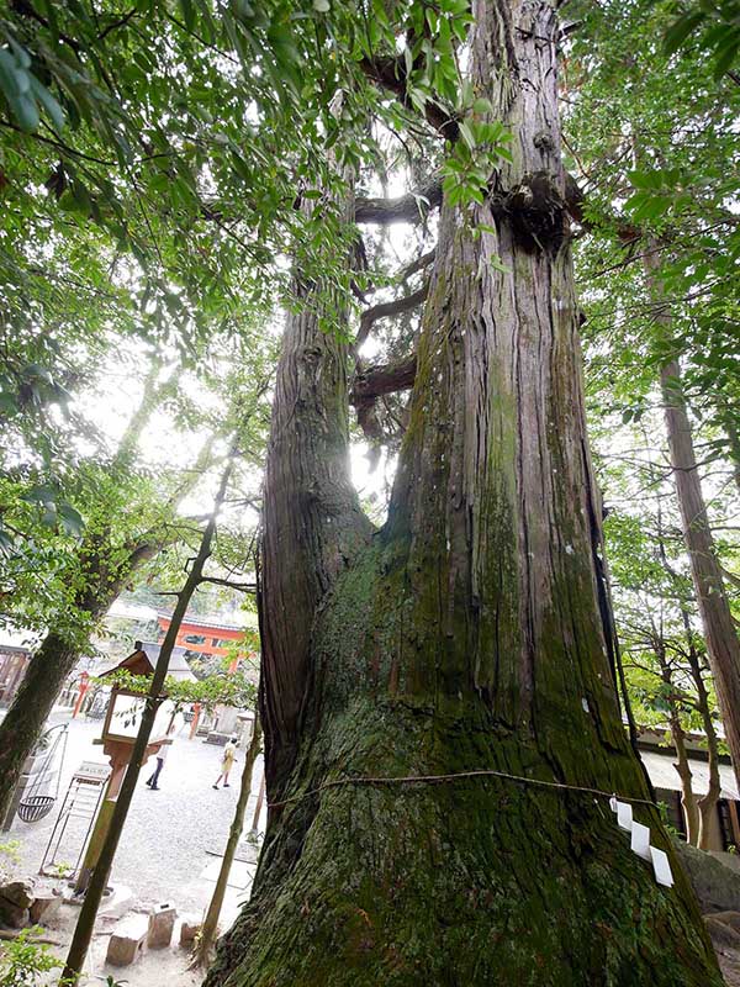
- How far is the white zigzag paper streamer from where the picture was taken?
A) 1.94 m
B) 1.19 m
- A) 1.94 m
